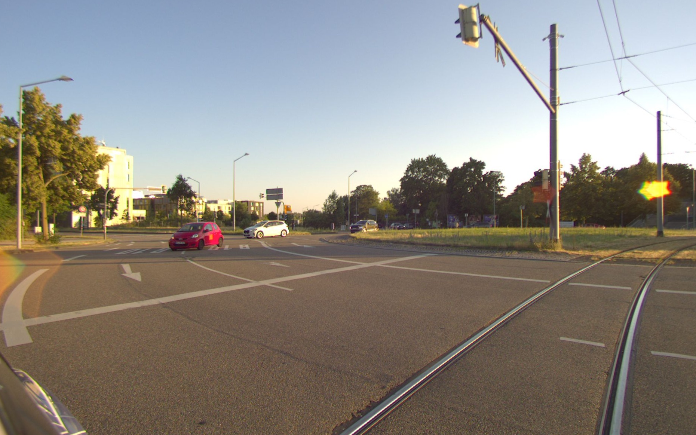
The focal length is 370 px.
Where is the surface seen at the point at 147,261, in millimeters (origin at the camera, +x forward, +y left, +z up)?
(13659, 7388, -1573)

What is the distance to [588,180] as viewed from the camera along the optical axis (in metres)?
66.4

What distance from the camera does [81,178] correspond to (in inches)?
1134

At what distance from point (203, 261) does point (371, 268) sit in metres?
6.46

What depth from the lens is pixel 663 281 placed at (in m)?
7.62

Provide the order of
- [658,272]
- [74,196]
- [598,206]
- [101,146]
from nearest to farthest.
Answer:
[658,272]
[74,196]
[101,146]
[598,206]

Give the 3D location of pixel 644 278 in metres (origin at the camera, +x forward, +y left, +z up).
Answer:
(7.93, -6.23, -1.25)

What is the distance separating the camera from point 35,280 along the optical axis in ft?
30.3

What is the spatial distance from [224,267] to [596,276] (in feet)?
31.4

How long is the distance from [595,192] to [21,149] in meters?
74.0

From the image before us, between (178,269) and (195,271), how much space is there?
0.71 metres

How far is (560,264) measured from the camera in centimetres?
1046

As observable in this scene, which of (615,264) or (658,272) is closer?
(658,272)

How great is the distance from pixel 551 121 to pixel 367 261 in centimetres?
930

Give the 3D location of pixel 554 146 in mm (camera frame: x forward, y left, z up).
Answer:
(14571, -8021, 2675)

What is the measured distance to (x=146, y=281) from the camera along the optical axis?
29.0 ft

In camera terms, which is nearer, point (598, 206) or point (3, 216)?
point (3, 216)

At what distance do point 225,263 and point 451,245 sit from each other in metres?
9.76

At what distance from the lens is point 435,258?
12458 millimetres

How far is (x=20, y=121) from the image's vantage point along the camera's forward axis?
2524 cm

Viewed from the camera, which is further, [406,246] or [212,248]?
[212,248]

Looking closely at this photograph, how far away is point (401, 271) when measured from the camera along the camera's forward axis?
31.7 ft

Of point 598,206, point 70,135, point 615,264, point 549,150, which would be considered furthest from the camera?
point 598,206
